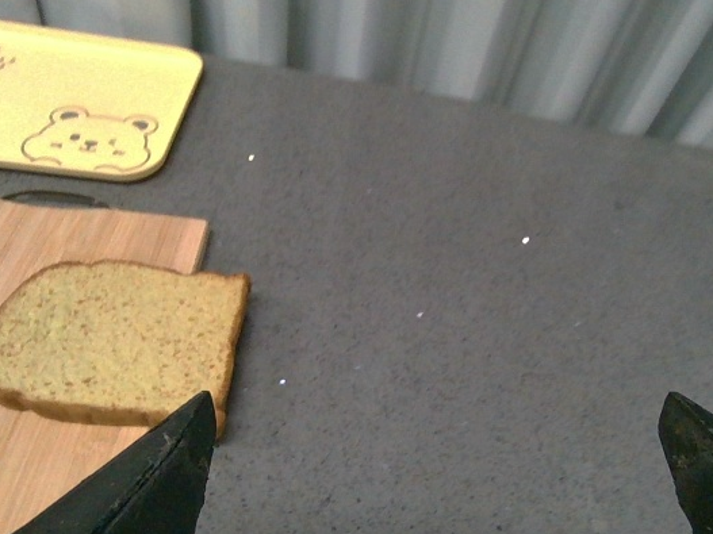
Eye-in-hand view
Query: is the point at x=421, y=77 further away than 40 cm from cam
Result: yes
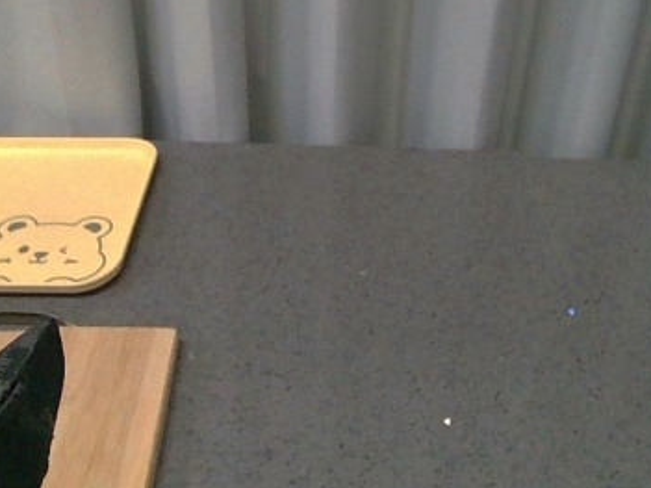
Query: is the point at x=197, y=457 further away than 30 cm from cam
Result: yes
